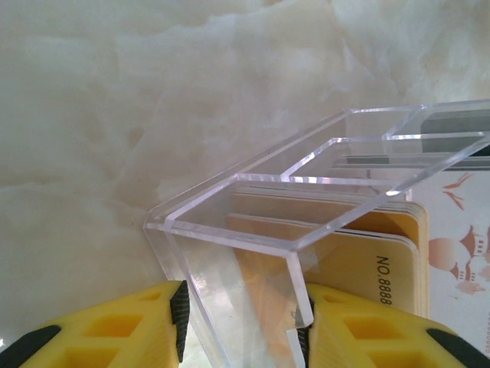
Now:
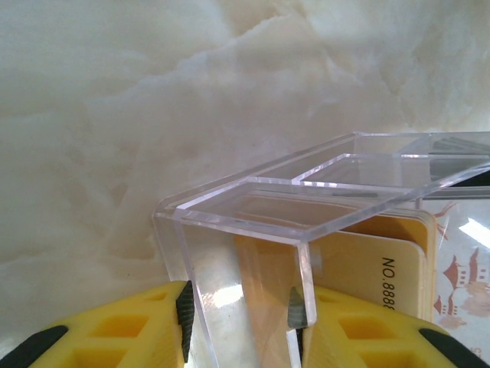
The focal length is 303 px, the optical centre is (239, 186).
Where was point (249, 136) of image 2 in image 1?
[265, 107]
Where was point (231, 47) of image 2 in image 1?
[259, 15]
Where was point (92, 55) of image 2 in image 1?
out of view
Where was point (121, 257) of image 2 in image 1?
[127, 204]
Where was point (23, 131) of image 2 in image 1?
[51, 53]
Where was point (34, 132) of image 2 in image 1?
[62, 56]
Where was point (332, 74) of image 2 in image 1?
[348, 63]
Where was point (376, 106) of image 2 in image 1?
[383, 103]
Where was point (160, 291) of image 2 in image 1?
on the gripper
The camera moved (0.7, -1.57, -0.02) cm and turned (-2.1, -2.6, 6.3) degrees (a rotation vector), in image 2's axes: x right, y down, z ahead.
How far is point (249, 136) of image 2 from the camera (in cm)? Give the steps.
Same point in image 1: (265, 107)
Lens distortion: small
Corrected for the turn = (265, 107) rotated by (2.1, 2.6, -6.3) degrees = (270, 91)
Shift in y = 91 - 136 = -45 px
Pixels from centre = 91 - 186 = -95 px
Depth = (focal length * move down - pixels from centre * move ahead) / shift = (303 * (-1.57) - (-95) * (-0.02)) / (-45) = (-475.71 - 1.9) / (-45) = -477.61 / (-45) = 10.6 cm
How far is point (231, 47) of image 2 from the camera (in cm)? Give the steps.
Same point in image 1: (259, 15)
Lens distortion: small
Corrected for the turn = (259, 15) rotated by (2.1, 2.6, -6.3) degrees = (253, -2)
Shift in y = -2 - 47 = -49 px
Pixels from centre = -2 - 186 = -188 px
Depth = (focal length * move down - pixels from centre * move ahead) / shift = (303 * (-1.57) - (-188) * (-0.02)) / (-49) = (-475.71 - 3.76) / (-49) = -479.47 / (-49) = 9.8 cm
